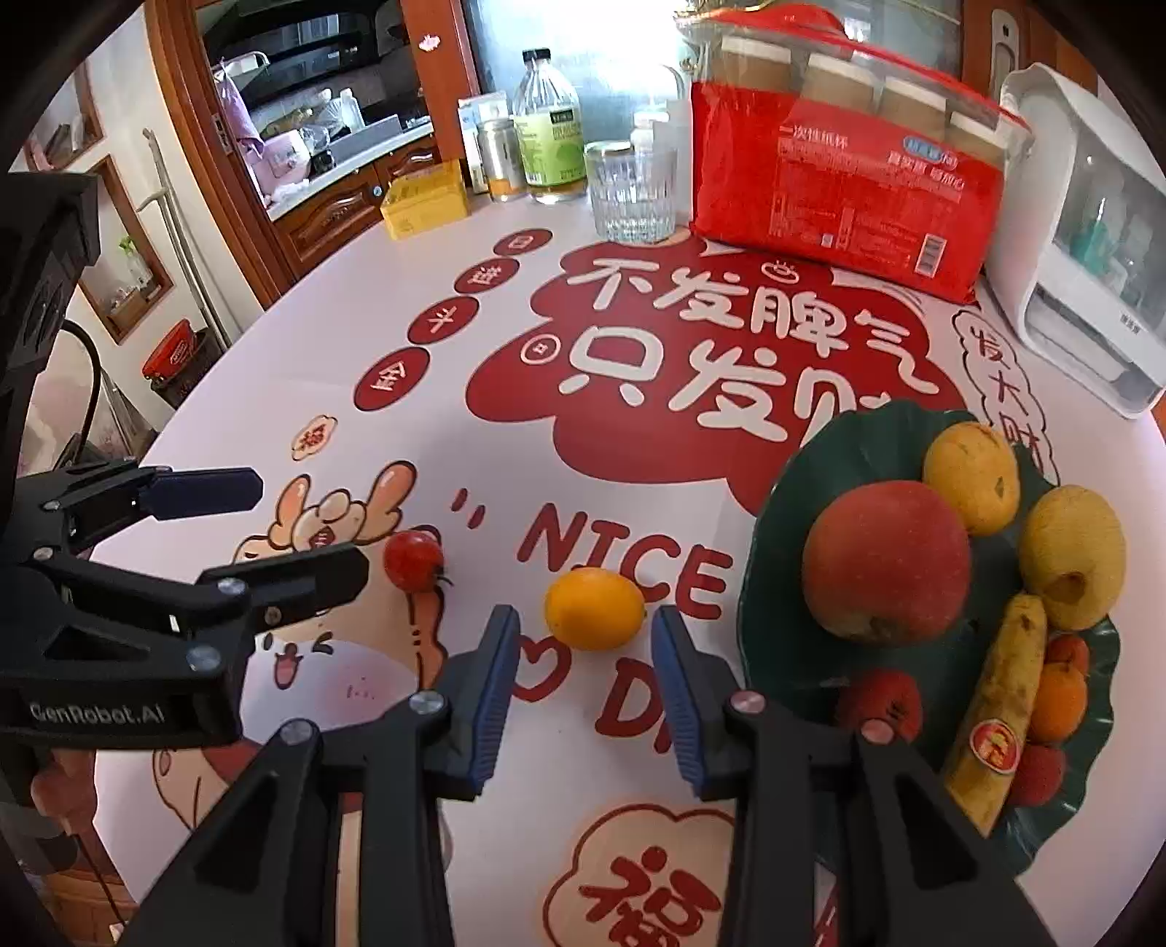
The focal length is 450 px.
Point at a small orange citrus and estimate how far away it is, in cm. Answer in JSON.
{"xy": [595, 609], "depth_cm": 15.1}
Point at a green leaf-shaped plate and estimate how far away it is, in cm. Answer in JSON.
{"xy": [788, 473], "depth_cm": 17.1}
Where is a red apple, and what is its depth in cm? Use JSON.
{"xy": [886, 572], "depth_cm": 11.4}
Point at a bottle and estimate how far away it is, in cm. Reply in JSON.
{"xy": [547, 130], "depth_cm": 34.9}
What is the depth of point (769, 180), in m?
0.260
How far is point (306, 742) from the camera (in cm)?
6.1
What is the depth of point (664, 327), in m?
0.273
